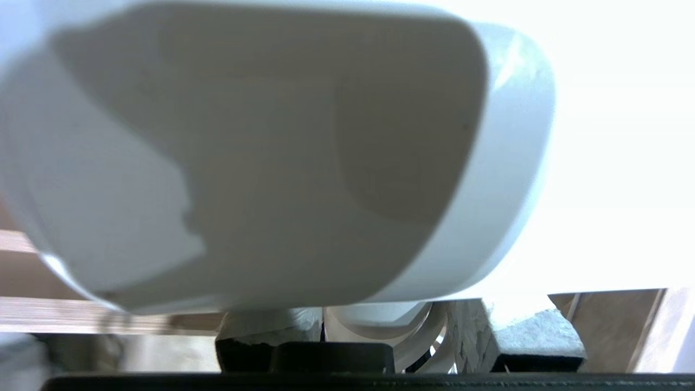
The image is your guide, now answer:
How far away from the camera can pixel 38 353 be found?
0.484 metres

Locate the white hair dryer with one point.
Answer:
[260,157]

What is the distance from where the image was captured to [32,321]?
0.250 meters

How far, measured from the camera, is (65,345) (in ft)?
1.701

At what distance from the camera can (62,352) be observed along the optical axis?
514mm
